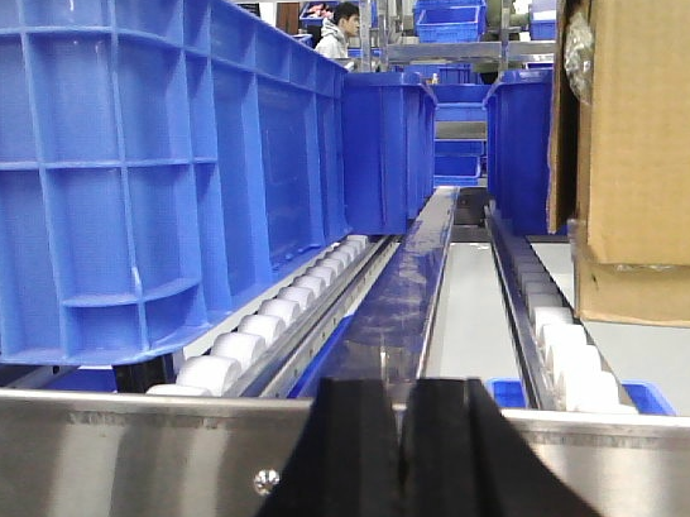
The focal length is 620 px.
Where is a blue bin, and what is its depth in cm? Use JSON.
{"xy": [518, 101], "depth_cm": 64.5}
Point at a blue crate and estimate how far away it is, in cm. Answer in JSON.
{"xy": [389, 108], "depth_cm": 64.7}
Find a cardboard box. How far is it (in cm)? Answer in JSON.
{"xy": [679, 167], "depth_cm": 31.6}
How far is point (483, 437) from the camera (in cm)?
9.2
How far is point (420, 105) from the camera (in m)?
0.74
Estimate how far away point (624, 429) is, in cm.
19.6
